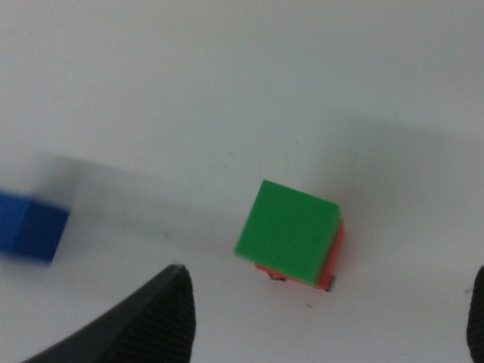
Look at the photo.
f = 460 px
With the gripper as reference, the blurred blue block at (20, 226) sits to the left.
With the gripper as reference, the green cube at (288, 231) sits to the left.
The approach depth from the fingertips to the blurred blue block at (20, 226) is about 0.218 m.
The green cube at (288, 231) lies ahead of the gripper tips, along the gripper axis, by 0.145 m.
